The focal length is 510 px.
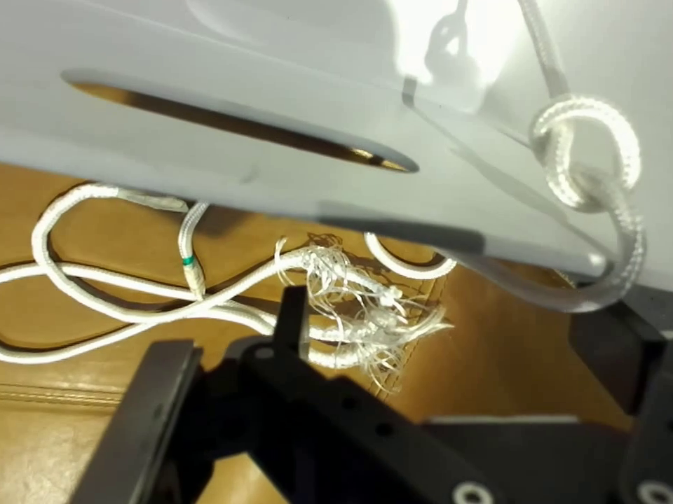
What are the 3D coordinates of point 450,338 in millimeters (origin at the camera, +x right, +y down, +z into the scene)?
(65, 50, 292)

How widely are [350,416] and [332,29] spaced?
0.200 meters

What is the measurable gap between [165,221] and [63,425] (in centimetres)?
16.3

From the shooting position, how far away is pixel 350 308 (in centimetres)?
31.6

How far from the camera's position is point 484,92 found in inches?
10.45

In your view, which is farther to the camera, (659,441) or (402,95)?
(402,95)

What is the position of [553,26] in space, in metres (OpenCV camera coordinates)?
(0.098, -0.102, 0.230)

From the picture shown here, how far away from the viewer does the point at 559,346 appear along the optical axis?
229mm

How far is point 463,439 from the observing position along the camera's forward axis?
3.51 inches

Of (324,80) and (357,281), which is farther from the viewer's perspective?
(357,281)

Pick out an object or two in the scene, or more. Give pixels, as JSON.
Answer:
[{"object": "white box", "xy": [268, 168]}, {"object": "white rope", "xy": [594, 154]}]

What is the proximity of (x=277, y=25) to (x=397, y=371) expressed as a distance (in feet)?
0.699

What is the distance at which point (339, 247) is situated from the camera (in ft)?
0.999

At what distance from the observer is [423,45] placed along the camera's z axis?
0.251 metres

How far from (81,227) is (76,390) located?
115 mm

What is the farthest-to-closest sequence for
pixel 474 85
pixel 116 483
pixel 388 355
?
pixel 388 355, pixel 474 85, pixel 116 483

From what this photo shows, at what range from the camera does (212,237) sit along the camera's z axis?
0.959 feet

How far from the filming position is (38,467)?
1.137 ft
